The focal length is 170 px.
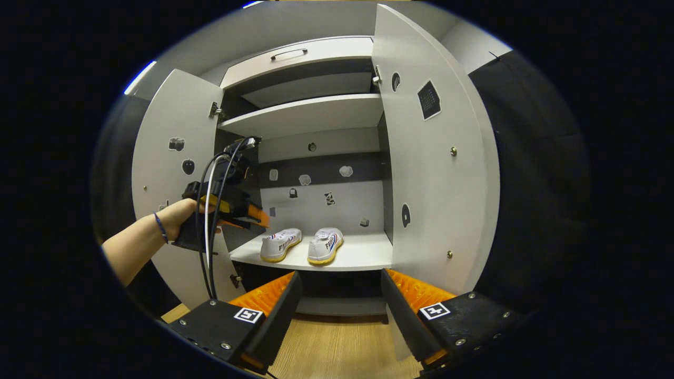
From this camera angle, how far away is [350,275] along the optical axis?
1.908ft

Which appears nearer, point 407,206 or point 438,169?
point 438,169

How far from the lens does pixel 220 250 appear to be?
384 millimetres

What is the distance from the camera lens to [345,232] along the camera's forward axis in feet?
2.11

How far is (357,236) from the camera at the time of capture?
0.58 metres

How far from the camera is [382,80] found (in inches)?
11.22

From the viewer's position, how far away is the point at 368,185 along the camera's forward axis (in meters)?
0.63

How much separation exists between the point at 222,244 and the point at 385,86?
633mm

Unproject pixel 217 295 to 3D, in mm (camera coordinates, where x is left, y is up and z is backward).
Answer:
(351, -335, -303)

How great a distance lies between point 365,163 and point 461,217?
21.23 inches

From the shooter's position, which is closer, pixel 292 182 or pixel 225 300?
pixel 225 300

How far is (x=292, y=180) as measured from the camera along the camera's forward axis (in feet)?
2.15

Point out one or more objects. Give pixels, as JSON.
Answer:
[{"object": "wood-look floor", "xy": [337, 352]}]

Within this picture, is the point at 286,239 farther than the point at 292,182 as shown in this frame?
No

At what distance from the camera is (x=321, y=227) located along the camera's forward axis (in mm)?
666

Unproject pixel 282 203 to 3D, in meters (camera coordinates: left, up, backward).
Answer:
(0.230, -0.045, -0.669)

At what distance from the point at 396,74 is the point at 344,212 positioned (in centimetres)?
55.3

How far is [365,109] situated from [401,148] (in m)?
0.27
